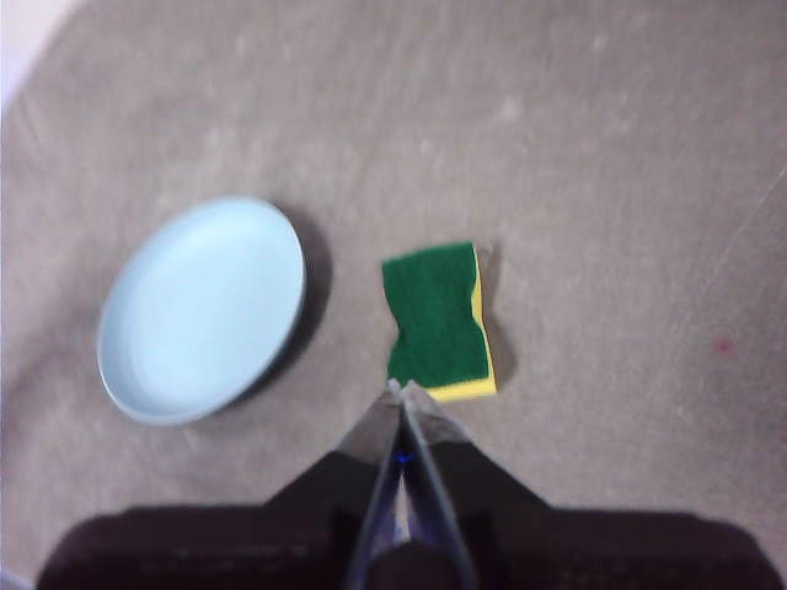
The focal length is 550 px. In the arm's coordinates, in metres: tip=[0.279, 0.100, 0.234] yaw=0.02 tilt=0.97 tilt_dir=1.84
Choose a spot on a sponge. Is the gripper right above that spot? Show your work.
Sponge: pixel (433, 283)
Spot straight below the gripper: (535, 538)
Offset right in the picture ≈ -0.042 m
Offset up in the picture ≈ 0.153 m
Picture right, in the arm's axes = (cos(yaw), sin(yaw)) = (cos(0.02), sin(0.02)) = (1.000, 0.020)
Picture up, in the arm's axes = (-sin(yaw), cos(yaw)) = (-0.020, 1.000)
Move = offset right * picture right + offset up * picture up = -0.042 * (1.000, 0.020) + 0.153 * (-0.020, 1.000) = (-0.045, 0.152) m
Target = tip + move = (0.279, 0.100) + (-0.045, 0.152) = (0.234, 0.252) m
Distance to move = sqrt((-0.045)^2 + 0.152^2) = 0.159 m
Lined up (within 0.02 m)? 0.159 >= 0.02, so no
